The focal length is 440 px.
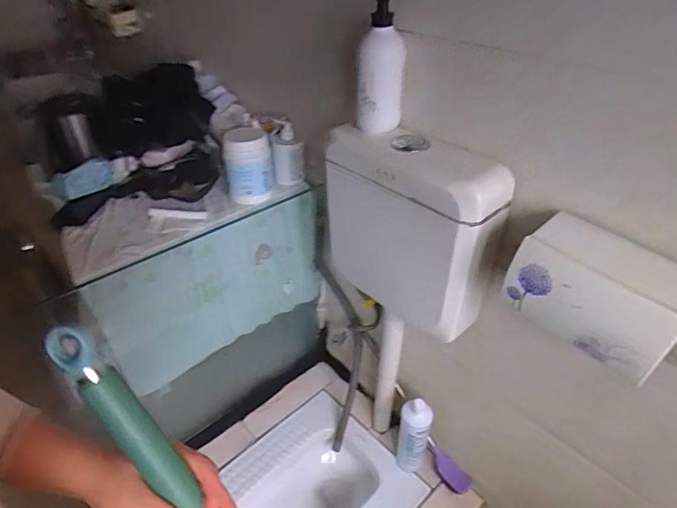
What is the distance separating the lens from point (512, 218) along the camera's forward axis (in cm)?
74.7

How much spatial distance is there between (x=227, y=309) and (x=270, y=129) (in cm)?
46.5

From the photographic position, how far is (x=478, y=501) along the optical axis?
113.9 cm

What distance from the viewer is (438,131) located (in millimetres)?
769

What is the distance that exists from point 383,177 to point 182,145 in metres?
0.626

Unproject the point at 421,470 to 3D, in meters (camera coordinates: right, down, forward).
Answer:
(0.225, 0.592, 1.228)

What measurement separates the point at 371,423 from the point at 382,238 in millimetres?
647

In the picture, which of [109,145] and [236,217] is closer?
[236,217]

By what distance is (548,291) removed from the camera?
0.617 metres

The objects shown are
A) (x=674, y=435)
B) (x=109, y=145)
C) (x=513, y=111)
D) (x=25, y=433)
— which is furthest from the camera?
(x=109, y=145)

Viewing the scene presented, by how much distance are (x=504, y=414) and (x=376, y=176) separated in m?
0.635

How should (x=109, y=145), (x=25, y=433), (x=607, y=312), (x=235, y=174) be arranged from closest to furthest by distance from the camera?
(x=25, y=433) < (x=607, y=312) < (x=235, y=174) < (x=109, y=145)

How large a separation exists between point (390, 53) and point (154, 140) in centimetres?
64.3

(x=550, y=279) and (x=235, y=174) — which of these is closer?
(x=550, y=279)

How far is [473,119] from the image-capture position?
2.389ft

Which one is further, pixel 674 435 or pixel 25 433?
pixel 674 435

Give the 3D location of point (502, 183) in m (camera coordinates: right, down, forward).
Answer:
(0.247, -0.107, 0.688)

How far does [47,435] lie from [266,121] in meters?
0.885

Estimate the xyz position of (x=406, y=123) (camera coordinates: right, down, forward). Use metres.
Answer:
(0.117, -0.229, 0.784)

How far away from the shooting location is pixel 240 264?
1073 millimetres

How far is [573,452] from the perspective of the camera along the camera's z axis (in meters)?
0.930

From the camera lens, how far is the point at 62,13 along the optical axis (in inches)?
69.87

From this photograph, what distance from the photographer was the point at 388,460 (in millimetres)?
1268
